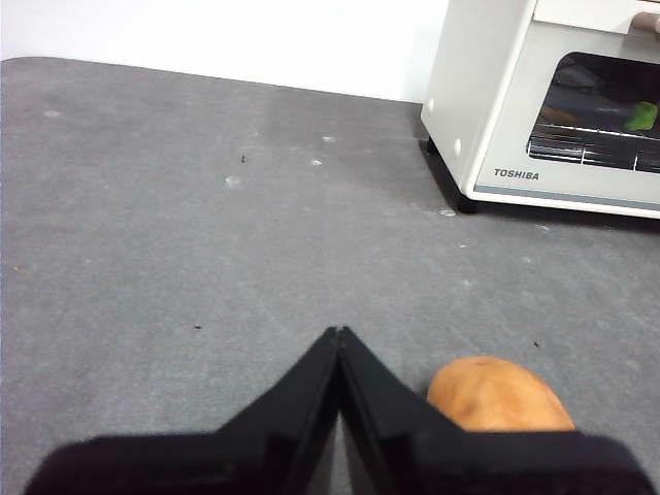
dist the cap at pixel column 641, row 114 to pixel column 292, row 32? 48.1 centimetres
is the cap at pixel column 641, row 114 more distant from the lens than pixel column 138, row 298 Yes
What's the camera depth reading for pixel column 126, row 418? 23.0 centimetres
